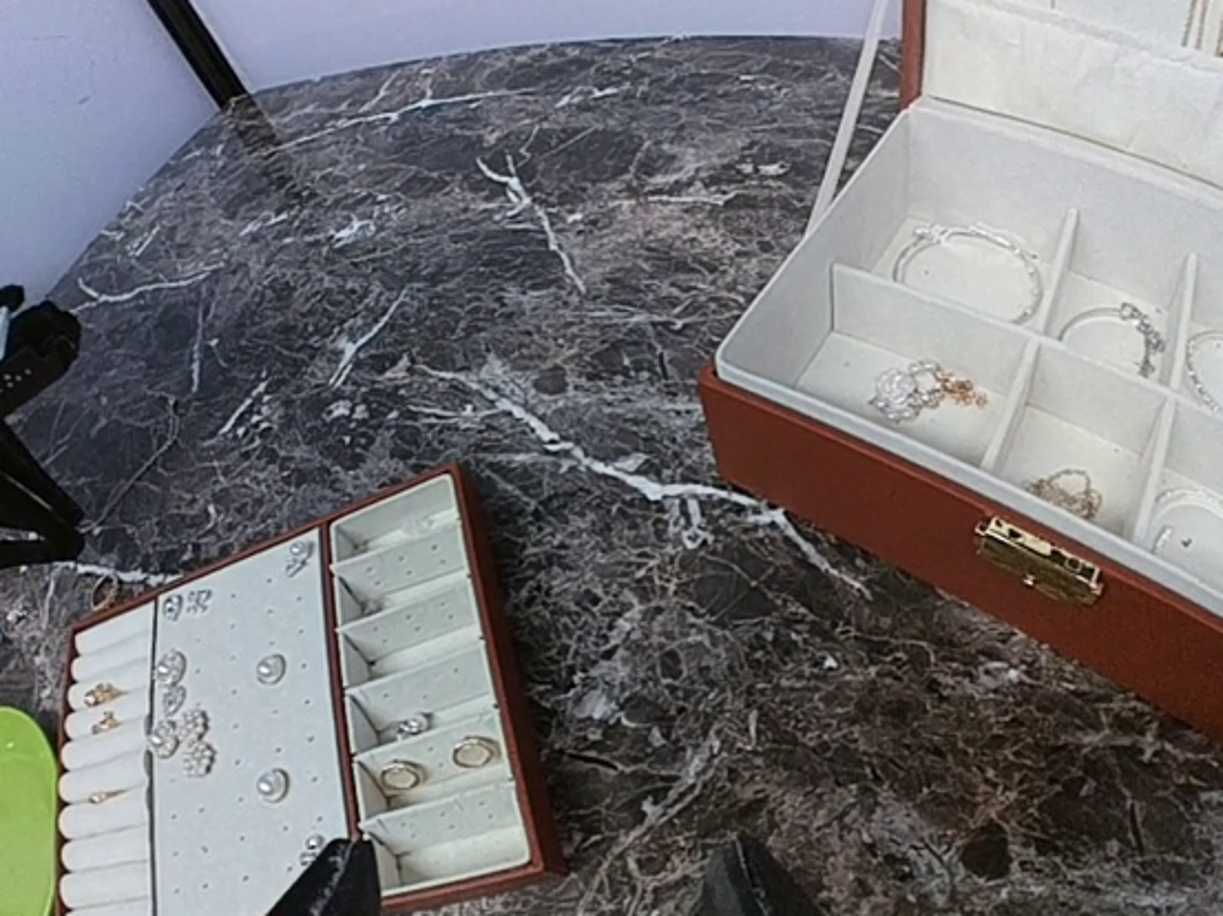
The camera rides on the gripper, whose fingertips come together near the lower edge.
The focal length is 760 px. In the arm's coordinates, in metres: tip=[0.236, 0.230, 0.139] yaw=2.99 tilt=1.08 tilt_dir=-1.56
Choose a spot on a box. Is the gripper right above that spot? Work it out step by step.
Box: pixel (341, 656)
Where the gripper would land: (677, 914)
Error right in the picture ≈ -0.109 m
Error up in the picture ≈ 0.090 m
Picture right, in the arm's axes = (cos(yaw), sin(yaw)) = (cos(2.99), sin(2.99)) = (-0.989, 0.151)
Picture up, in the arm's axes = (-sin(yaw), cos(yaw)) = (-0.151, -0.989)
Move = error right · picture right + error up · picture up = -0.109 · (-0.989, 0.151) + 0.090 · (-0.151, -0.989) = (0.094, -0.105) m
Target = tip + move = (0.236, 0.230) + (0.094, -0.105) = (0.330, 0.125) m
Distance to move = √(0.094² + (-0.105)²) = 0.141 m
Lined up (within 0.02 m)? 0.141 ≥ 0.02, so no
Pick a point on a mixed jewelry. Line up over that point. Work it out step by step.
Mixed jewelry: pixel (905, 390)
Where the gripper would land: (677, 914)
Error right in the picture ≈ 0.104 m
Error up in the picture ≈ 0.166 m
Picture right, in the arm's axes = (cos(yaw), sin(yaw)) = (cos(2.99), sin(2.99)) = (-0.989, 0.151)
Picture up, in the arm's axes = (-sin(yaw), cos(yaw)) = (-0.151, -0.989)
Move = error right · picture right + error up · picture up = 0.104 · (-0.989, 0.151) + 0.166 · (-0.151, -0.989) = (-0.128, -0.148) m
Target = tip + move = (0.236, 0.230) + (-0.128, -0.148) = (0.108, 0.082) m
Distance to move = √((-0.128)² + (-0.148)²) = 0.196 m
Lined up before moving (within 0.02 m)? 0.196 ≥ 0.02, so no
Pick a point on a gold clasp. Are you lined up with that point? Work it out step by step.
Gold clasp: pixel (1049, 567)
Where the gripper would land: (677, 914)
Error right in the picture ≈ 0.112 m
Error up in the picture ≈ 0.067 m
Picture right, in the arm's axes = (cos(yaw), sin(yaw)) = (cos(2.99), sin(2.99)) = (-0.989, 0.151)
Picture up, in the arm's axes = (-sin(yaw), cos(yaw)) = (-0.151, -0.989)
Move = error right · picture right + error up · picture up = 0.112 · (-0.989, 0.151) + 0.067 · (-0.151, -0.989) = (-0.121, -0.049) m
Target = tip + move = (0.236, 0.230) + (-0.121, -0.049) = (0.115, 0.181) m
Distance to move = √((-0.121)² + (-0.049)²) = 0.131 m
Lined up (within 0.02 m)? 0.131 ≥ 0.02, so no
